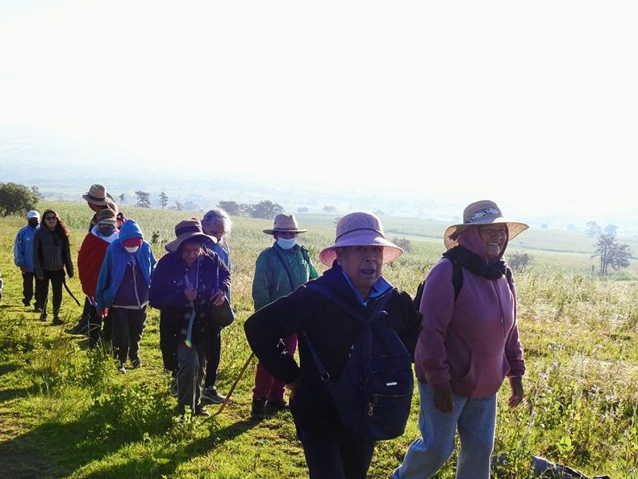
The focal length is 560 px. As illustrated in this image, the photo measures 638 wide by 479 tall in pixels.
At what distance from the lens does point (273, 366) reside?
317cm

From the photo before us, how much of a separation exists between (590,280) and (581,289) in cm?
317

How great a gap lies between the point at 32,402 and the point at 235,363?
2.83 meters

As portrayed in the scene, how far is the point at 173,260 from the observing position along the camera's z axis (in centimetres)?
566

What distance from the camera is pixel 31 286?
38.6ft

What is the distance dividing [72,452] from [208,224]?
2.90 metres

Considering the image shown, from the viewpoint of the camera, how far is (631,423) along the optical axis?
6.92m

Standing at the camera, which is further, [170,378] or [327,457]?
[170,378]

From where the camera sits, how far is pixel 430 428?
4.04 meters

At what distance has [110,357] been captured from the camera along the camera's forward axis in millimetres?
7395

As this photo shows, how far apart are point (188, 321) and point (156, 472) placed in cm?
146

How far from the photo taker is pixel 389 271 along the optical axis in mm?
18664

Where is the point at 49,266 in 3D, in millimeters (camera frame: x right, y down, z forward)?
(-4936, 489, 10142)

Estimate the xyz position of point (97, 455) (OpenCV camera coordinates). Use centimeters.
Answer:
(-211, 205, 524)

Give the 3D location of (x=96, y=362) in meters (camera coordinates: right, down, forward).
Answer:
(-2.90, 1.60, 7.20)

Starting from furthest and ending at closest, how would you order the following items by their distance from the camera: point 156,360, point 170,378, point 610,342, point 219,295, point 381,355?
point 610,342 > point 156,360 > point 170,378 > point 219,295 > point 381,355

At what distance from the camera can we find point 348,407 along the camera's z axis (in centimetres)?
300

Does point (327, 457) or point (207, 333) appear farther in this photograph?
point (207, 333)

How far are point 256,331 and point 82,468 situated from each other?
3.00 m

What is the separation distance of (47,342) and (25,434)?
2.93 metres

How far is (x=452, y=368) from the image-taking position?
13.0 ft

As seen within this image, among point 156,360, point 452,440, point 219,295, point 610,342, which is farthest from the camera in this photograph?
point 610,342
